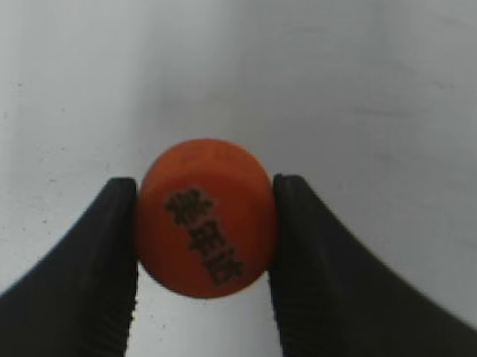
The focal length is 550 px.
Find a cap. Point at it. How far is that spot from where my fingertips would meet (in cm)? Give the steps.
Where the fingertips would meet: pixel (206, 222), depth ≈ 12.1 cm
Cap: pixel (206, 217), depth ≈ 10.9 cm
Ahead = object depth − fingertip depth = 10.9 − 12.1 = -1.2 cm
Right of the fingertips ≈ 0.0 cm
Down from the fingertips ≈ -0.3 cm
Distance = √(ahead² + right² + down²) = √((-1.2)² + 0.0² + (-0.3)²) = 1.2 cm
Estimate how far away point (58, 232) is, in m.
0.154
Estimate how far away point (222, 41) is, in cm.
14.9
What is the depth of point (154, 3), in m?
0.149
